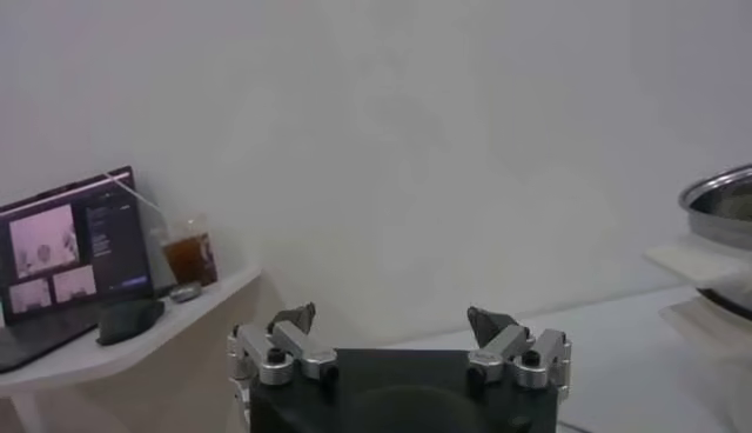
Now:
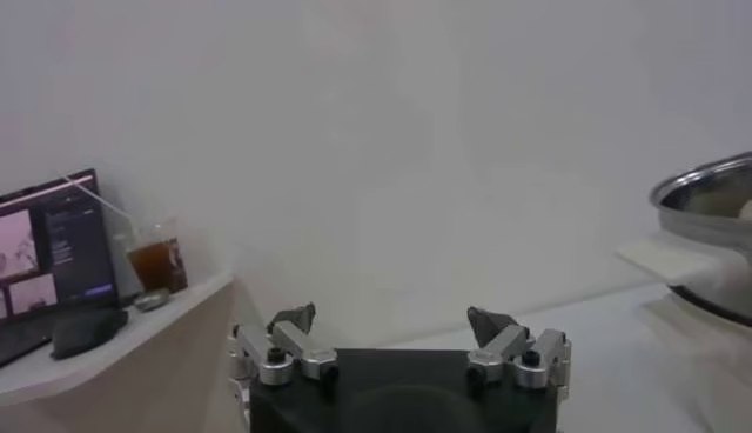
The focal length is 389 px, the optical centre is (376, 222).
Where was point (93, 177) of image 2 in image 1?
[130, 173]
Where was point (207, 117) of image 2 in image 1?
[238, 116]
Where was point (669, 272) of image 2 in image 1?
[697, 275]
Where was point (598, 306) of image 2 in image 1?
[622, 307]
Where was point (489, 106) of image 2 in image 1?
[514, 106]
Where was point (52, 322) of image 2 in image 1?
[94, 311]
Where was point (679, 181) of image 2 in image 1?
[710, 184]
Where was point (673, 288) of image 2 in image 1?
[702, 291]
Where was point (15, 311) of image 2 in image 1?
[59, 299]
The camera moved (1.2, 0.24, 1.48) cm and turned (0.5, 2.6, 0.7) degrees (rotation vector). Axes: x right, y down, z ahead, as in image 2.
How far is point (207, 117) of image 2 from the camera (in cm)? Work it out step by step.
Same point in image 1: (238, 116)
Lens distortion: small
Corrected for the turn = (238, 116) rotated by (-0.5, -2.6, -0.7) degrees = (217, 120)
Parallax in x = 217 - 207 = 10 px
Pixels from centre = 217 - 376 = -159 px
Depth = (focal length * move right - pixels from centre * move ahead) / parallax = (389 * 1.2 - (-159) * 1.48) / 10 = (466.8 - (-235.32)) / 10 = 702.12 / 10 = 70.2 cm
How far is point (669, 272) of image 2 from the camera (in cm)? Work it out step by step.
Same point in image 1: (697, 275)
Lens distortion: small
Corrected for the turn = (697, 275) rotated by (-0.5, -2.6, -0.7) degrees = (669, 273)
Parallax in y = 273 - 272 = 1 px, too small to triangulate
Depth ~ 26.0 cm
